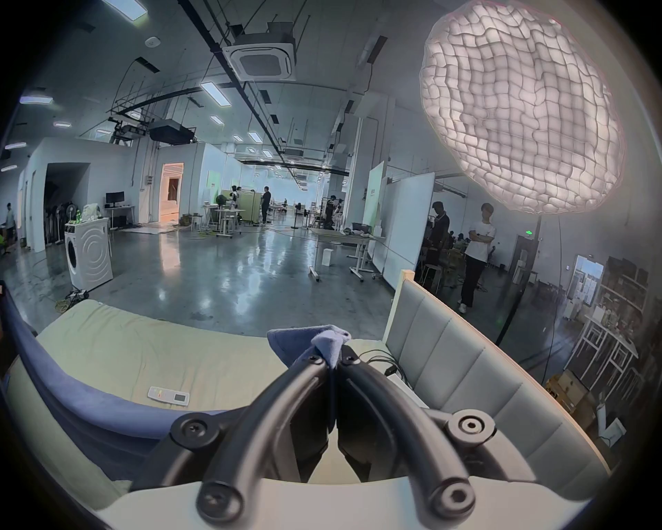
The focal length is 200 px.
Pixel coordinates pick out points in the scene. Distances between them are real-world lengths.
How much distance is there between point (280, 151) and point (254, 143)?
1.09 meters

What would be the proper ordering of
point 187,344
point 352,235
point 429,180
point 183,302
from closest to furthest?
point 187,344 < point 183,302 < point 429,180 < point 352,235

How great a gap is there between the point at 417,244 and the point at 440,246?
4.738 feet

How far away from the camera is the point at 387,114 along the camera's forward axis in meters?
4.84

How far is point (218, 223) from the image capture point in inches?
208.95

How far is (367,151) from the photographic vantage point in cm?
526.7

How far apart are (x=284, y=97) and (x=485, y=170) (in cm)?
683.7

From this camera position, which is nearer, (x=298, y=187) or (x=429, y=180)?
(x=429, y=180)

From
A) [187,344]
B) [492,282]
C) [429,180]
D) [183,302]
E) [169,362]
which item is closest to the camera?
[169,362]

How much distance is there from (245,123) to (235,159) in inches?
55.84

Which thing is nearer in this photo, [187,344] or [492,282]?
[187,344]

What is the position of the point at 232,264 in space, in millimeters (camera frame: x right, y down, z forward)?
(-1716, -11, 3161)

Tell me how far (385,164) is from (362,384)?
4021 millimetres

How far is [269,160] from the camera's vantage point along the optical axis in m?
6.25

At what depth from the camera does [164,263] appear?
267.0cm

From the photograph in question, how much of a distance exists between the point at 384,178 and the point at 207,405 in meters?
4.13

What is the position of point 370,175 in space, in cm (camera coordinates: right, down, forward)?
(90.7, -204.2, 414.8)

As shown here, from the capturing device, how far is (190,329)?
76.9 centimetres

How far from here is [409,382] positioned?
2.193 feet

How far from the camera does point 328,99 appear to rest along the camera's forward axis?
15.668 feet

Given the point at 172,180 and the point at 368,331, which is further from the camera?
the point at 172,180

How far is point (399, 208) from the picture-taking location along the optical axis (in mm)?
3117

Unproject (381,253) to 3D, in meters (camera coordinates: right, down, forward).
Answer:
(0.997, -0.229, 3.778)
